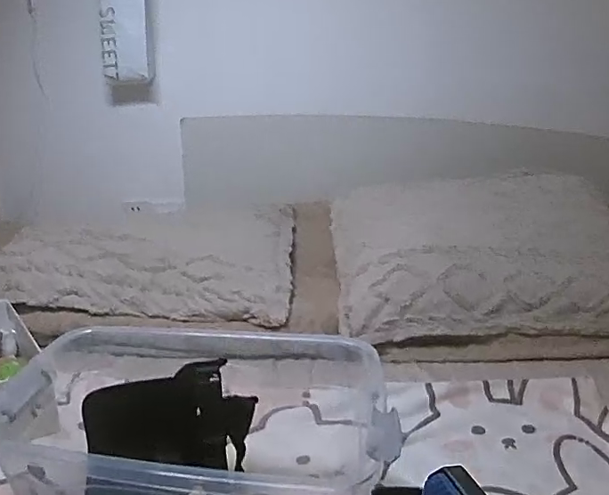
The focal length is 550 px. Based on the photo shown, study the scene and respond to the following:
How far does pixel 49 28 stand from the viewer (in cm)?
125.8

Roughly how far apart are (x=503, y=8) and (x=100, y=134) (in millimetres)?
1094

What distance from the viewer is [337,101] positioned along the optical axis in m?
1.321

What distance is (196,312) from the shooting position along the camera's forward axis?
1.001m

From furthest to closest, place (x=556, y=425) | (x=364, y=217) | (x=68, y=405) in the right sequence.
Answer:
(x=364, y=217), (x=556, y=425), (x=68, y=405)

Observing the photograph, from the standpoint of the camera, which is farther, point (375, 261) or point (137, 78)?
point (137, 78)

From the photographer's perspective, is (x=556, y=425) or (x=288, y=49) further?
(x=288, y=49)

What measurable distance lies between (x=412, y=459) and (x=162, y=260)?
63.7 centimetres

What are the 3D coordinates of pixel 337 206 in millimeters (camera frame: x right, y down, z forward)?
(78, -93, 1261)

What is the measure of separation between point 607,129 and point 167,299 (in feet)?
4.007

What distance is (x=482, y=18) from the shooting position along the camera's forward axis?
1.252 meters

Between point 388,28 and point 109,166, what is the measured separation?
0.798 meters

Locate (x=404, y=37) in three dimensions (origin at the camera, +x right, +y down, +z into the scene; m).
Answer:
(0.262, -0.513, 1.274)

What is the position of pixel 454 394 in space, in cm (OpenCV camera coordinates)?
(25.0, 22.9, 84.7)

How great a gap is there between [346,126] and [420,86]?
0.706ft

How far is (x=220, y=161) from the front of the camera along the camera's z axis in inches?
53.48

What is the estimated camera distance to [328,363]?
23.95 inches

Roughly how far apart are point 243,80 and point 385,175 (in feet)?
1.364

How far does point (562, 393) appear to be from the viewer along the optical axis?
2.755ft

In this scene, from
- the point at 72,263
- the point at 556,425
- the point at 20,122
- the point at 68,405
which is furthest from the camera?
the point at 20,122

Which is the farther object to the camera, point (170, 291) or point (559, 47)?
point (559, 47)

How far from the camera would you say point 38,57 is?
4.200ft

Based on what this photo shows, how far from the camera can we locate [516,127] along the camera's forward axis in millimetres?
1324
